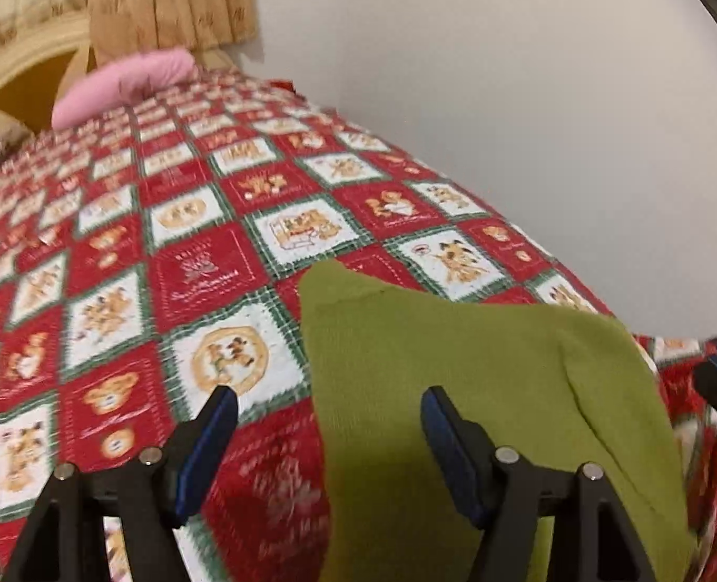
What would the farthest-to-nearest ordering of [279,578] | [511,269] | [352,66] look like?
[352,66] → [511,269] → [279,578]

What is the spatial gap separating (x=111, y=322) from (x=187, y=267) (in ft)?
0.275

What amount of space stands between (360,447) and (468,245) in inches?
9.61

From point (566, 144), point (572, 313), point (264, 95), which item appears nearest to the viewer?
point (572, 313)

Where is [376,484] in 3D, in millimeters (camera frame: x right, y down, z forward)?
(9, 81, 118)

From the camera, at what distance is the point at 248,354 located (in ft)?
0.665

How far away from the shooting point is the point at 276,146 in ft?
1.388

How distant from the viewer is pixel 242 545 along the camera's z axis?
0.118m

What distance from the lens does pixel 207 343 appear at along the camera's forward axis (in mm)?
206

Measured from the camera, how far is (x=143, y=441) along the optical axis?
150 mm

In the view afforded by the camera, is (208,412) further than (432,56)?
No

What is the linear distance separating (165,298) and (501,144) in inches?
50.41

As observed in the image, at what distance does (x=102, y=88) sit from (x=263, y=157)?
0.889 m

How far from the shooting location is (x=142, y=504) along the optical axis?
1.85 inches

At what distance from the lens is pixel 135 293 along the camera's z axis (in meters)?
0.229

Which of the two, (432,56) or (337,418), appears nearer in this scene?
(337,418)

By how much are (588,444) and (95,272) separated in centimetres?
41.8

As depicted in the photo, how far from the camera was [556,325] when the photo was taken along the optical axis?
0.186 metres

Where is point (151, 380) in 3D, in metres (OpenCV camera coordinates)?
(-0.139, 0.059, 0.180)

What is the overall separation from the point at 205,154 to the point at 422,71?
1.250 m

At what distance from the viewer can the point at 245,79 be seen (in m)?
0.883

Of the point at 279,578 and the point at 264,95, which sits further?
the point at 264,95

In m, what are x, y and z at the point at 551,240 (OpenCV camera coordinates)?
(0.763, -0.203, 1.097)
